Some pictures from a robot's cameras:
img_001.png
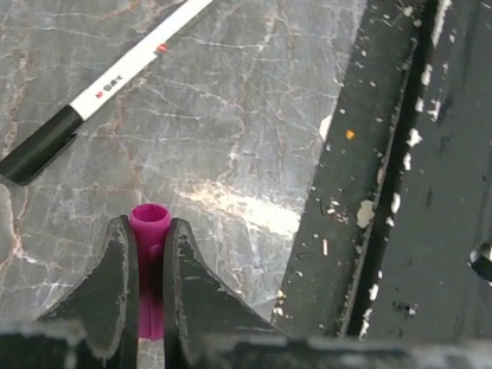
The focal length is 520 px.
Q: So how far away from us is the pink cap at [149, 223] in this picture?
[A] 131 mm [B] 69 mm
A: A
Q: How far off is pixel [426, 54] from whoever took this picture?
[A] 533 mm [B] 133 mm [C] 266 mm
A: C
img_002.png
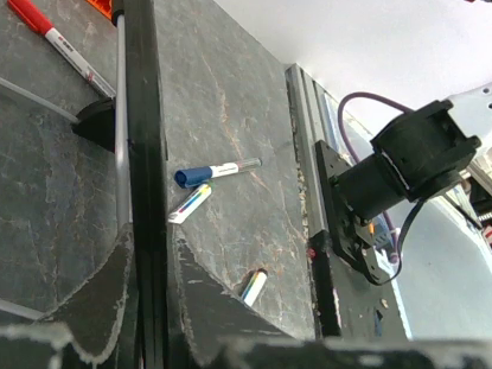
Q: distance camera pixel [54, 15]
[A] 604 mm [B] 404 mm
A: B
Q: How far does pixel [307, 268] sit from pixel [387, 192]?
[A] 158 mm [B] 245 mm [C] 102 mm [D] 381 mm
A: A
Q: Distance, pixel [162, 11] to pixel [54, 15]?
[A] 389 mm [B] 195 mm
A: B
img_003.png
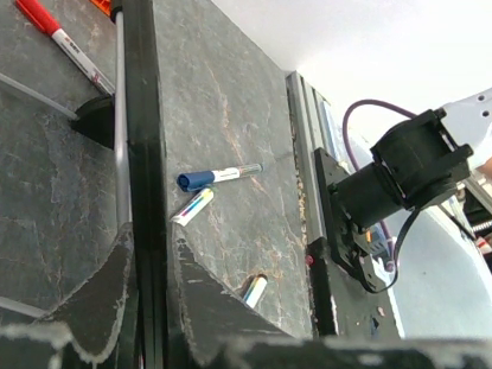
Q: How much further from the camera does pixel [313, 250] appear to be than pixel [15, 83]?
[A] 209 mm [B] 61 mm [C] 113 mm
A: A
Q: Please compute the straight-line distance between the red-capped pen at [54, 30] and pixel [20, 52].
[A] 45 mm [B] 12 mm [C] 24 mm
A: A
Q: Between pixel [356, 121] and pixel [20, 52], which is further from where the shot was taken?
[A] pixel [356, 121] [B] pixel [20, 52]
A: A
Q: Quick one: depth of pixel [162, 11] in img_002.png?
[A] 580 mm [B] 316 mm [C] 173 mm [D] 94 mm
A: A
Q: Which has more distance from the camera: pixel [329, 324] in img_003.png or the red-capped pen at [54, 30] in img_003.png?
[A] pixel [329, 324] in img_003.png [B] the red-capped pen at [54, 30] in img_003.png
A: A
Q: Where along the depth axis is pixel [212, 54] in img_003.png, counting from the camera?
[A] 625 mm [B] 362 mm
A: A
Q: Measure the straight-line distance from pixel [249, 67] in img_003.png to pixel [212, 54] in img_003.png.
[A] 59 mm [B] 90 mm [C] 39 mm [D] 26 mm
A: B
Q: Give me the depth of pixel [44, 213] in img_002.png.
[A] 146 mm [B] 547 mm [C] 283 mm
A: C
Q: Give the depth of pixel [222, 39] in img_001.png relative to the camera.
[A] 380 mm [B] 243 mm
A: B
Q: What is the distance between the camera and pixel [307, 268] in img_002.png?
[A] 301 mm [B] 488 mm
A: B
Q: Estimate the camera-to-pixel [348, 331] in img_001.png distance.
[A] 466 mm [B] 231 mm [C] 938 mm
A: B
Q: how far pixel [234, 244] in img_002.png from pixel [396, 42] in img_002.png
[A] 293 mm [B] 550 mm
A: B
